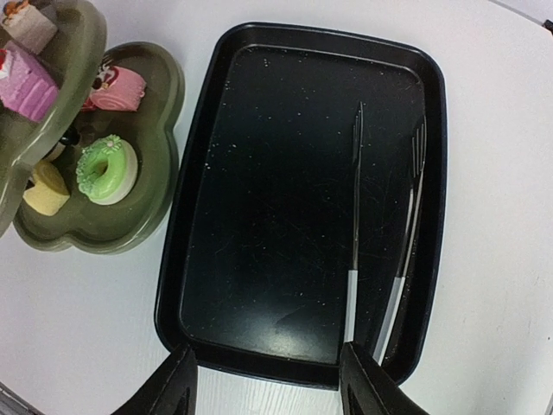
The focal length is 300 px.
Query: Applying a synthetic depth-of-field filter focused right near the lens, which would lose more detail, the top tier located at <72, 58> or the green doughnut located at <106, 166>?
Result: The green doughnut.
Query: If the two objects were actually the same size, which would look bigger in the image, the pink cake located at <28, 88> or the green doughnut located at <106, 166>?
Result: The pink cake.
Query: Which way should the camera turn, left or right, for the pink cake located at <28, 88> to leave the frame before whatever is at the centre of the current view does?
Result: Right.
